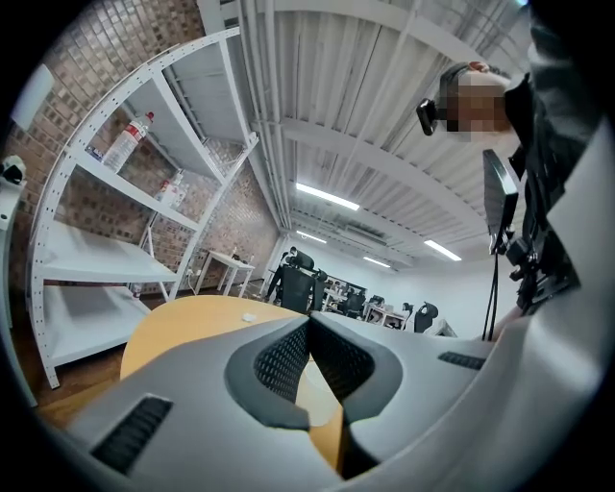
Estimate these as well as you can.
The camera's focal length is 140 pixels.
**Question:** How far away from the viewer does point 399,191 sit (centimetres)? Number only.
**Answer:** 224

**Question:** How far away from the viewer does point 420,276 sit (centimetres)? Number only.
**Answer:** 368

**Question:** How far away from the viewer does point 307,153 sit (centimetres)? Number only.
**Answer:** 221

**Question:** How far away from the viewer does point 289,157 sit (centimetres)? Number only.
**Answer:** 243

